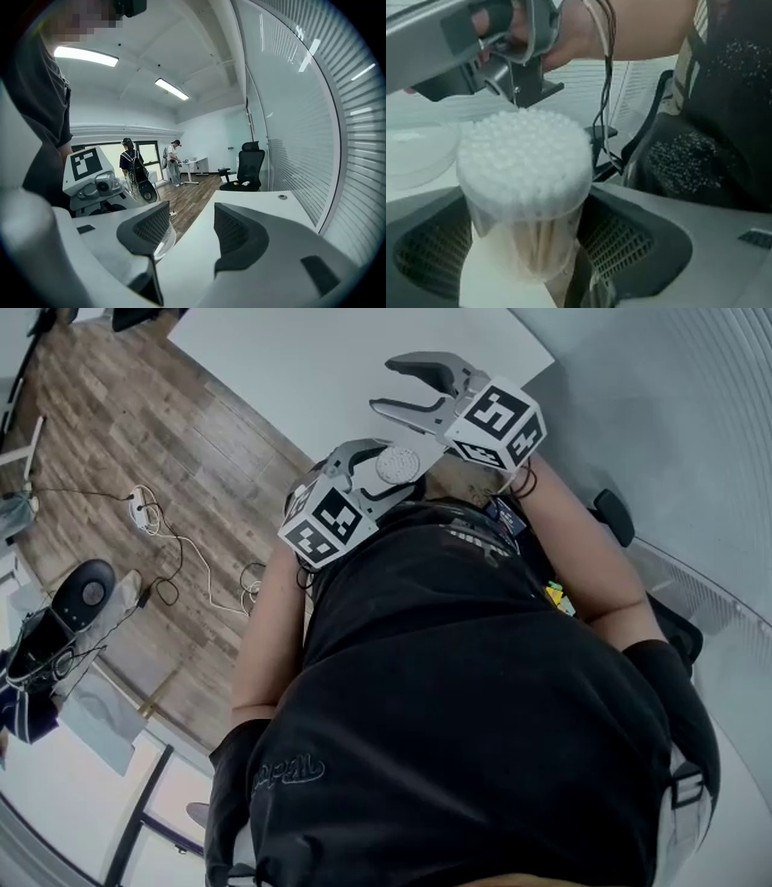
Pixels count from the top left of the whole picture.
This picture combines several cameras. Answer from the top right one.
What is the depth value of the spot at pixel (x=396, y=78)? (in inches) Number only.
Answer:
2.7
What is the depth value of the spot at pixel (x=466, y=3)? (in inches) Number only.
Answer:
2.8
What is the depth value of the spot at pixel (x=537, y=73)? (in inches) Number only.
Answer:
6.1
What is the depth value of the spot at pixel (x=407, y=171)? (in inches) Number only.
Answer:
13.5
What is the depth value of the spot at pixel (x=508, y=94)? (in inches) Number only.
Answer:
5.7
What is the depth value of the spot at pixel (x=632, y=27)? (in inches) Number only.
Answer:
7.4
